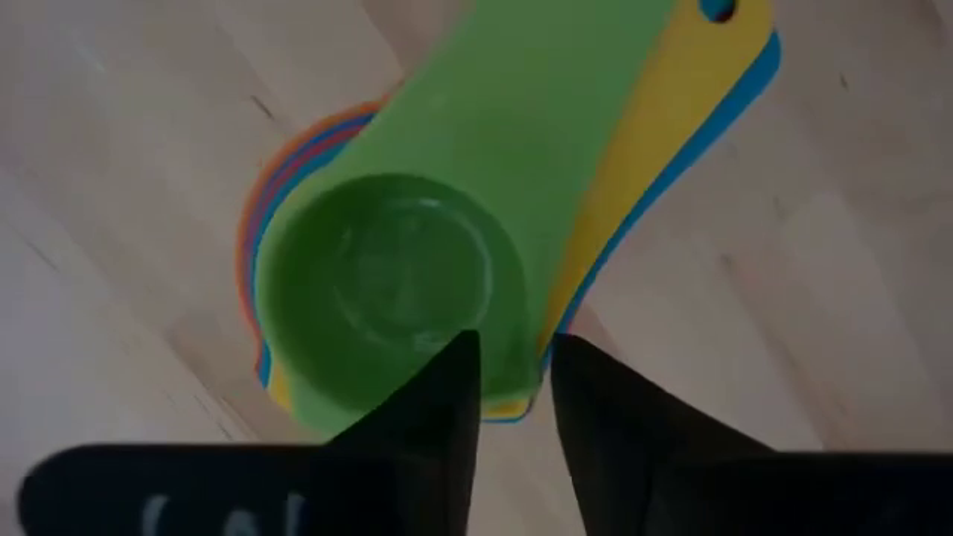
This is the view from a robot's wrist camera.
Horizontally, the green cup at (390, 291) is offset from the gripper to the left.
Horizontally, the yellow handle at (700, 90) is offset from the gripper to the right.
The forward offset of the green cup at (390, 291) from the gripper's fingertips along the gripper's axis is 2.7 centimetres.
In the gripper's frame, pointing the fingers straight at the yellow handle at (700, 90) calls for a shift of 3.6 centimetres right and 5.7 centimetres up.
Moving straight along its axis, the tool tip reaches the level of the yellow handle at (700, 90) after 1.0 centimetres.
